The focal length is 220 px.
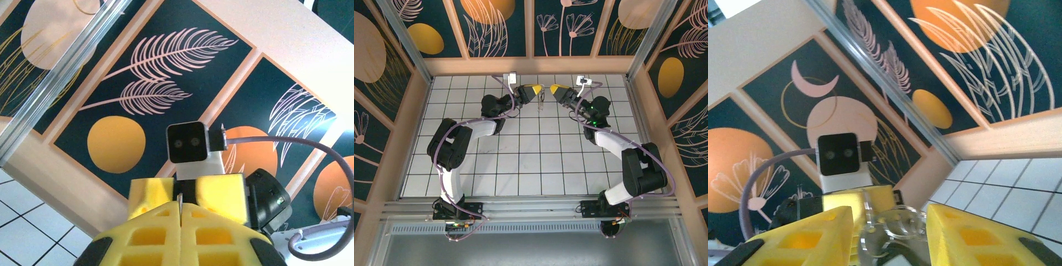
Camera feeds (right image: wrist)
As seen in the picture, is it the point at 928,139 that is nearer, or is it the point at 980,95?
the point at 980,95

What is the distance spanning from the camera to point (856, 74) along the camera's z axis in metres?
0.837

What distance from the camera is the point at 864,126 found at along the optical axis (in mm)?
821

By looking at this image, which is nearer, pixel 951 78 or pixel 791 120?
pixel 951 78

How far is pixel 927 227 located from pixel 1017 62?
46.2cm

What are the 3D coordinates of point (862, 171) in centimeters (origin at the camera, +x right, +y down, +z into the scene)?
(-2.3, 3.8, 22.4)

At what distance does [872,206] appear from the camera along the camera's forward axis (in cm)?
12.9

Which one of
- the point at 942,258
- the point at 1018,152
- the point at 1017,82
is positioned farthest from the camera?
the point at 1018,152

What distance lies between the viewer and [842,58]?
827mm

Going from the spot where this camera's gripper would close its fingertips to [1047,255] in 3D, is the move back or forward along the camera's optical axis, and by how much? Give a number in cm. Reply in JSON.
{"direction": "back", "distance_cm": 3.8}

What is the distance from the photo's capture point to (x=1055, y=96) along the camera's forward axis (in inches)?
16.86

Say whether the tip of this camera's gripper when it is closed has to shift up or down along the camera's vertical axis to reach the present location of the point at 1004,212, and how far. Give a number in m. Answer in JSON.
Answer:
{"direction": "down", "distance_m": 0.138}

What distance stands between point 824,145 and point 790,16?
0.782m

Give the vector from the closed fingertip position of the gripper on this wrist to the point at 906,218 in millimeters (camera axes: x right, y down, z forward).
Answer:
(11, 14, 34)

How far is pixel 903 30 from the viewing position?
0.605 m

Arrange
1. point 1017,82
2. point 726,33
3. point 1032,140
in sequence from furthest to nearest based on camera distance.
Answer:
1. point 726,33
2. point 1032,140
3. point 1017,82

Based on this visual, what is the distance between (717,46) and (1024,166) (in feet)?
3.253

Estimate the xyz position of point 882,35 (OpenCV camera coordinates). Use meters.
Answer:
(-0.007, -0.315, 0.686)

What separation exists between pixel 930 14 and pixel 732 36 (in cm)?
66.0

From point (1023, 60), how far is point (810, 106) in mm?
642

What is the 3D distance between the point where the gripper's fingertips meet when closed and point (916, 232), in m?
0.038

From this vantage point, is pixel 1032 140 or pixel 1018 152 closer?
pixel 1032 140

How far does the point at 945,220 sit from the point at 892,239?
0.197ft

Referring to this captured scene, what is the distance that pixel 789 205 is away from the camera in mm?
264

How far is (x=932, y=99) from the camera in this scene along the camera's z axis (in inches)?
29.21

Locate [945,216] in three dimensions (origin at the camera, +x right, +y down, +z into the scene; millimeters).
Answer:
(21, 29, 77)

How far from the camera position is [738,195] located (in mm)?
679
